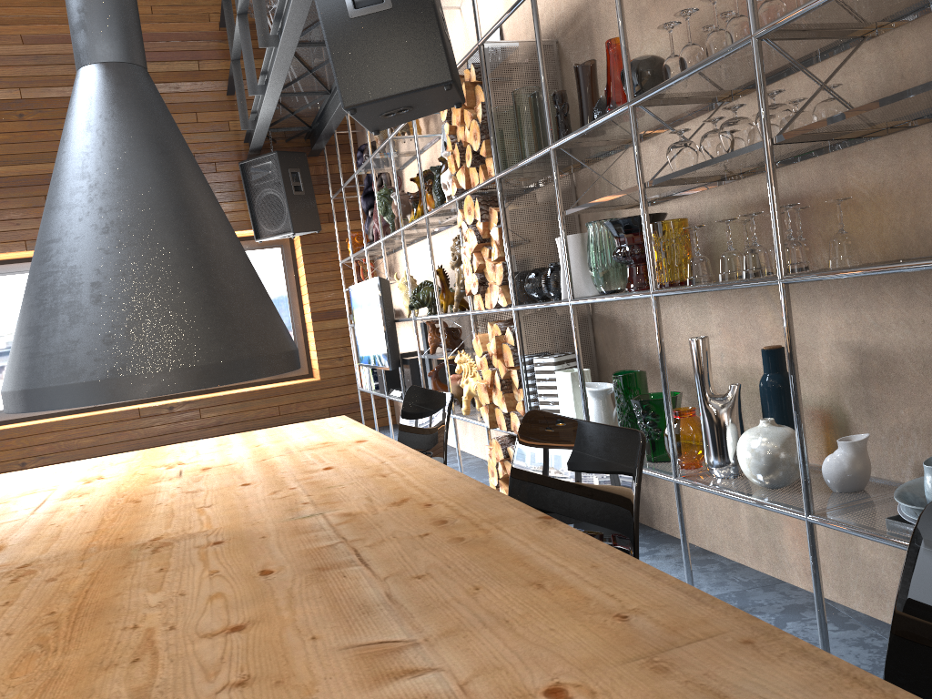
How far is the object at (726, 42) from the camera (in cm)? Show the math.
Opposite edges: (728, 11), (726, 88)
True size ≈ 22.0 cm
Size in pixels = √((728 − 726)² + (88 − 11)²) = 77 px
Focal length ≈ 810 px
Depth = focal length × true size / size in pixels = 810 × 22.0 / 77 = 231.4 cm
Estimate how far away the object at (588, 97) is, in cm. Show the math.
Opposite edges: (584, 62), (591, 121)
True size ≈ 21.4 cm
Size in pixels = √((591 − 584)² + (121 − 62)²) = 59 px
Depth = focal length × true size / size in pixels = 810 × 21.4 / 59 = 293.8 cm
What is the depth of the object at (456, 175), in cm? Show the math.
Opposite edges: (456, 143), (456, 193)
True size ≈ 27.0 cm
Size in pixels = 193 − 143 = 50 px
Depth = focal length × true size / size in pixels = 810 × 27.0 / 50 = 437.4 cm
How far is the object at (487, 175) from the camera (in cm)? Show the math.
Opposite edges: (467, 178), (541, 178)
True size ≈ 35.1 cm
Size in pixels = 541 − 467 = 74 px
Depth = focal length × true size / size in pixels = 810 × 35.1 / 74 = 384.2 cm
